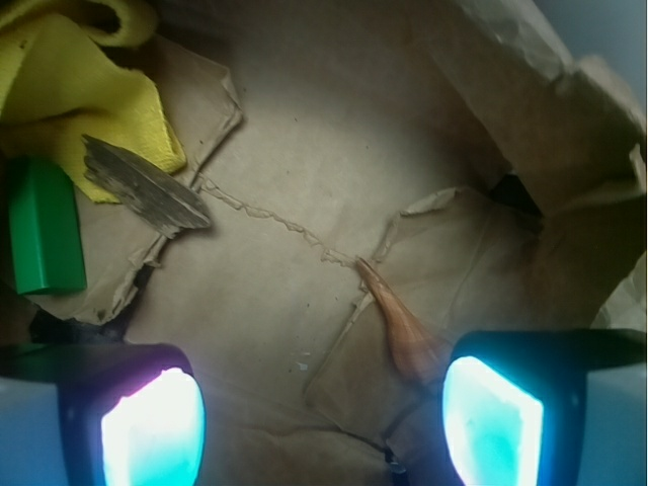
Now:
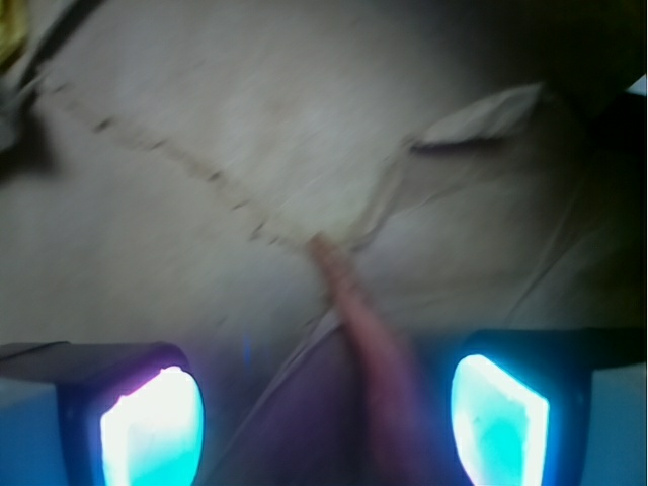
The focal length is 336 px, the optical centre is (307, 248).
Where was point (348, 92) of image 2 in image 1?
[366, 183]
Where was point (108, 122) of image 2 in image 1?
[242, 205]
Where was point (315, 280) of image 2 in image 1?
[355, 280]
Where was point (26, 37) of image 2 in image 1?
[188, 161]
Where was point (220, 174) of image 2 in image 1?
[304, 228]
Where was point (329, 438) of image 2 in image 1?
[369, 364]
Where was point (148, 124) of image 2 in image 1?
[264, 205]
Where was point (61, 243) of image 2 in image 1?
[218, 271]
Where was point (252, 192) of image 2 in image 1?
[321, 237]
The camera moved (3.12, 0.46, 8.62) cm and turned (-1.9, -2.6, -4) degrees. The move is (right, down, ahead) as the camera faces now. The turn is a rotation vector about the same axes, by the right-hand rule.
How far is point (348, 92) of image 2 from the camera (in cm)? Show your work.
Match in image 1: (366, 183)
Lens distortion: small
Corrected for the turn = (366, 183) rotated by (1.9, 2.6, 4) degrees = (387, 176)
Parallax in y = 176 - 92 = 84 px
Pixels from centre = 176 - 248 = -72 px
Depth = (focal length * move down - pixels from centre * move ahead) / parallax = (336 * 0.46 - (-72) * 8.62) / 84 = (154.56 - (-620.64)) / 84 = 775.2 / 84 = 9.2 cm
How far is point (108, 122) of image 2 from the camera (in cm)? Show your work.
Match in image 1: (242, 205)
Lens distortion: too large to triangulate
Depth ≈ 8.9 cm
